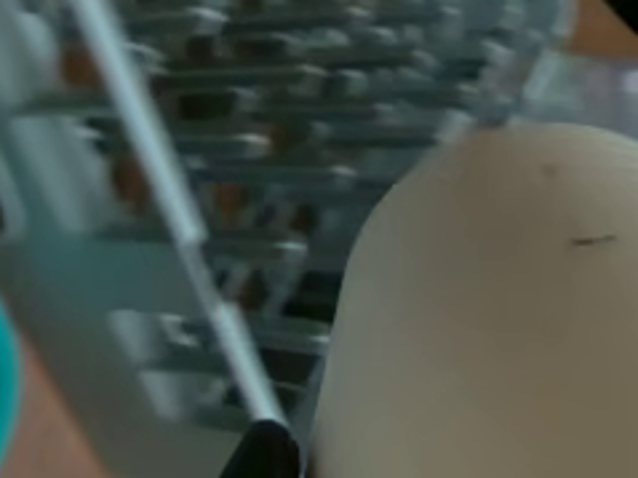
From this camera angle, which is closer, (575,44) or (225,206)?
(225,206)

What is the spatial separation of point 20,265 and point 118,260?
1.92 inches

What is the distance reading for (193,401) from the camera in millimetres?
340

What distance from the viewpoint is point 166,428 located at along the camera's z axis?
361 mm

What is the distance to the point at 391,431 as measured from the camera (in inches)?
2.86

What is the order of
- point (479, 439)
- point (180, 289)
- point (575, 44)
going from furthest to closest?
point (575, 44), point (180, 289), point (479, 439)

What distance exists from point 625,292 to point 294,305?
1.323 feet

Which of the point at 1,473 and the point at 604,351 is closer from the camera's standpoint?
the point at 604,351

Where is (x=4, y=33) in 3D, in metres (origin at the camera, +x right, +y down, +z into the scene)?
(-0.095, -0.062, 0.255)

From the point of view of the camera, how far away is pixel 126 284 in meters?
0.31

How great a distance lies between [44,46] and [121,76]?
0.03 m

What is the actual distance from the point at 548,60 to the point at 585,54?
11.96 inches

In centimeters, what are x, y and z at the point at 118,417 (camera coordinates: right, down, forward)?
(-8.4, 7.4, 37.0)

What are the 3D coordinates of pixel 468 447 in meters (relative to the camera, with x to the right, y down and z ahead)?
(0.011, 0.015, 0.066)

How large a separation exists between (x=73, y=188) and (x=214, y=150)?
0.06m

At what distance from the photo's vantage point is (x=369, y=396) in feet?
0.26

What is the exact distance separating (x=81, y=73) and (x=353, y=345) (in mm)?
197

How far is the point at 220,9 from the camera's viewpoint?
0.42 m

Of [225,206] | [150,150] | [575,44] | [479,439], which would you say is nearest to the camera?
[479,439]

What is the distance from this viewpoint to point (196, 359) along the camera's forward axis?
0.32 m

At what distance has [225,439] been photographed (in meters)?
0.35

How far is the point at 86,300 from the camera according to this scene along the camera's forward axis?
323 mm
